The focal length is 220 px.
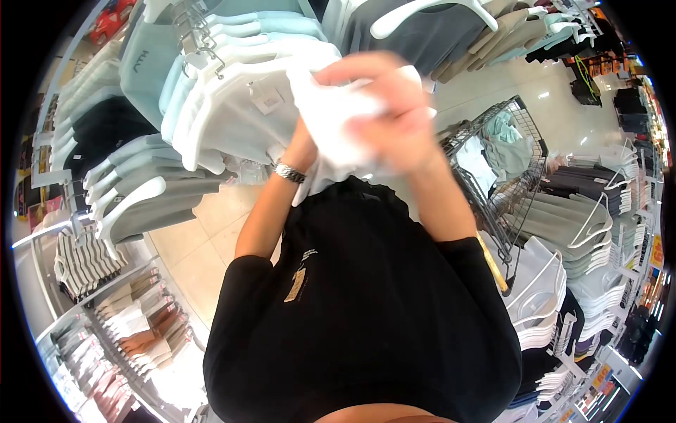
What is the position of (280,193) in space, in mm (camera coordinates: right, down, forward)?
(-114, -47, 362)

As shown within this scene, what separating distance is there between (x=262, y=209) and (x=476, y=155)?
3.038 feet

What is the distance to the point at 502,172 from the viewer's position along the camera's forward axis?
2.921 feet

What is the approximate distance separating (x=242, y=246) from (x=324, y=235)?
0.541 ft

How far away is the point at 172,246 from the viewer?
1.36 m

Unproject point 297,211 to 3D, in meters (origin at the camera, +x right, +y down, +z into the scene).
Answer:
(-0.117, -0.023, 0.511)

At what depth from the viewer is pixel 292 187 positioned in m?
0.38

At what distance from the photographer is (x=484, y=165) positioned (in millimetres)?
854

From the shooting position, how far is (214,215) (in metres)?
1.42

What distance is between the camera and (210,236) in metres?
1.41

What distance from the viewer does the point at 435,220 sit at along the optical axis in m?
0.29

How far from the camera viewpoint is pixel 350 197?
419mm

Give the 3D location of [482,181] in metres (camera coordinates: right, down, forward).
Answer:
(0.621, -0.180, 0.845)

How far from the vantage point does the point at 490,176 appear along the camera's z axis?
876mm
